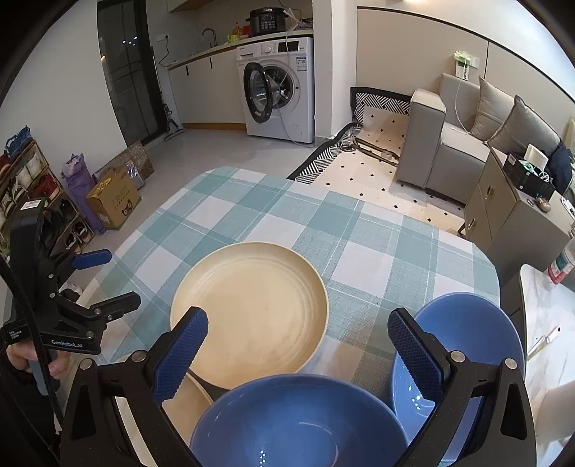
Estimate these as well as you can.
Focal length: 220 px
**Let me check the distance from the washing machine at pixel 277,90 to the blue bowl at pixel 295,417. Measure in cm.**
About 157.3 cm, straight-line.

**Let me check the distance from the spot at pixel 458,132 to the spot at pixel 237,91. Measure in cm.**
About 172.7 cm, straight-line.

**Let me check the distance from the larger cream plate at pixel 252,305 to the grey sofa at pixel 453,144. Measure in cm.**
About 118.8 cm, straight-line.

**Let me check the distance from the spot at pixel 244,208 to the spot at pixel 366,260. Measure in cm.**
About 22.9 cm, straight-line.

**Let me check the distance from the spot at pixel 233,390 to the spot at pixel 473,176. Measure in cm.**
About 125.9 cm, straight-line.

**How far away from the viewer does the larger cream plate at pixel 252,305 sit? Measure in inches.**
It's roughly 10.3 in from the lens.

